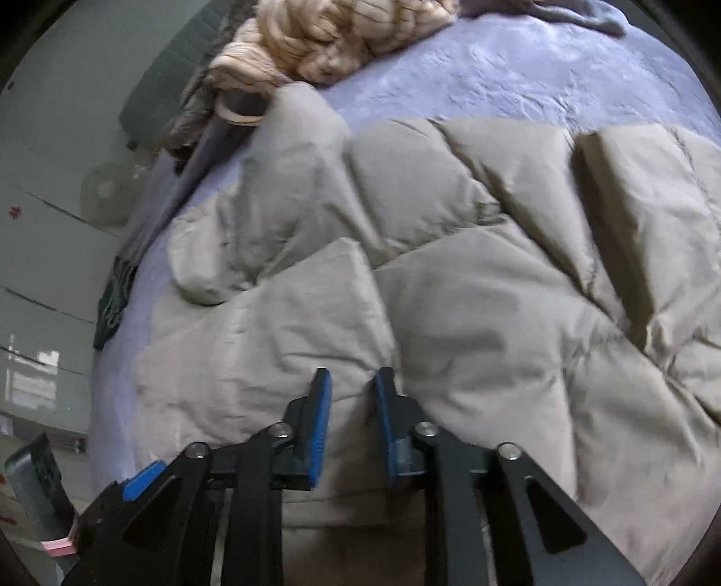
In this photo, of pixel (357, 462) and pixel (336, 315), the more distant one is pixel (336, 315).
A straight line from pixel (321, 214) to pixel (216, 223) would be 4in long.
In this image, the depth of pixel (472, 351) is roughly 4in.
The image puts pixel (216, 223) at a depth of 8in.
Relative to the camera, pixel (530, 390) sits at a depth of 3in.
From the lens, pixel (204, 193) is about 17in away.
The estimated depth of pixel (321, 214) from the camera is 6in.
